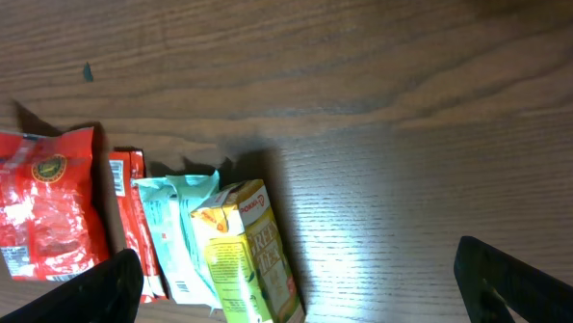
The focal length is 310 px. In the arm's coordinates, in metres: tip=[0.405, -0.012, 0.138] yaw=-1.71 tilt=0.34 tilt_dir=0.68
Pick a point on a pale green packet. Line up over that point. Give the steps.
Pale green packet: at (193, 291)
Where the gripper would land: (341, 165)
Offset right in the picture ≈ -0.123 m
Offset up in the picture ≈ -0.117 m
Picture right, in the arm's axes = (cos(yaw), sin(yaw)) = (cos(-1.71), sin(-1.71)) = (-0.139, -0.990)
Picture up, in the arm's axes = (-sin(yaw), cos(yaw)) = (0.990, -0.139)
Move = offset right · picture right + offset up · picture up = -0.123 · (-0.139, -0.990) + (-0.117) · (0.990, -0.139) = (-0.099, 0.138) m
Goal = tip + move = (0.405, -0.012) + (-0.099, 0.138) = (0.306, 0.126) m
Length of the move = √((-0.099)² + 0.138²) = 0.170 m
Lined up before the move (within 0.02 m)? 0.170 ≥ 0.02, so no
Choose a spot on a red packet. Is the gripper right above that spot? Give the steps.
Red packet: at (126, 162)
Where the gripper would land: (341, 165)
Offset right in the picture ≈ -0.191 m
Offset up in the picture ≈ -0.009 m
Picture right, in the arm's axes = (cos(yaw), sin(yaw)) = (cos(-1.71), sin(-1.71)) = (-0.139, -0.990)
Picture up, in the arm's axes = (-sin(yaw), cos(yaw)) = (0.990, -0.139)
Move = offset right · picture right + offset up · picture up = -0.191 · (-0.139, -0.990) + (-0.009) · (0.990, -0.139) = (0.018, 0.190) m
Goal = tip + move = (0.405, -0.012) + (0.018, 0.190) = (0.423, 0.178) m
Length of the move = √(0.018² + 0.190²) = 0.191 m
Lined up (within 0.02 m)? 0.191 ≥ 0.02, so no
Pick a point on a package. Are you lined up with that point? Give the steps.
Package: at (47, 226)
Where the gripper would land: (341, 165)
Offset right in the picture ≈ -0.258 m
Offset up in the picture ≈ -0.065 m
Picture right, in the arm's axes = (cos(yaw), sin(yaw)) = (cos(-1.71), sin(-1.71)) = (-0.139, -0.990)
Picture up, in the arm's axes = (-sin(yaw), cos(yaw)) = (0.990, -0.139)
Move = offset right · picture right + offset up · picture up = -0.258 · (-0.139, -0.990) + (-0.065) · (0.990, -0.139) = (-0.028, 0.264) m
Goal = tip + move = (0.405, -0.012) + (-0.028, 0.264) = (0.377, 0.252) m
Length of the move = √((-0.028)² + 0.264²) = 0.265 m
Lined up (within 0.02 m)? 0.265 ≥ 0.02, so no
